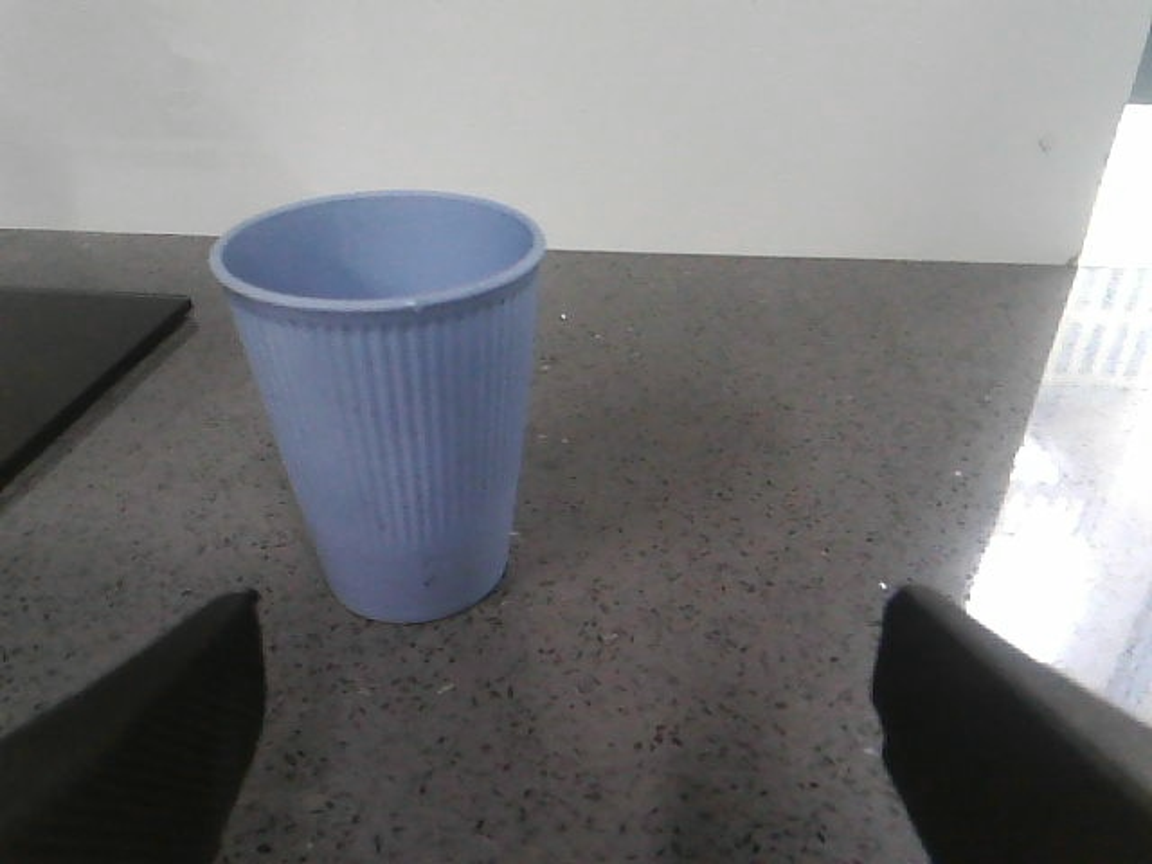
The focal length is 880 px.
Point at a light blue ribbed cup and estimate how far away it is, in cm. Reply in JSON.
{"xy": [386, 305], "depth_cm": 19.6}
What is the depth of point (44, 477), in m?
0.324
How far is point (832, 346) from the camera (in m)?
0.422
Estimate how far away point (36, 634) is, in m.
0.256
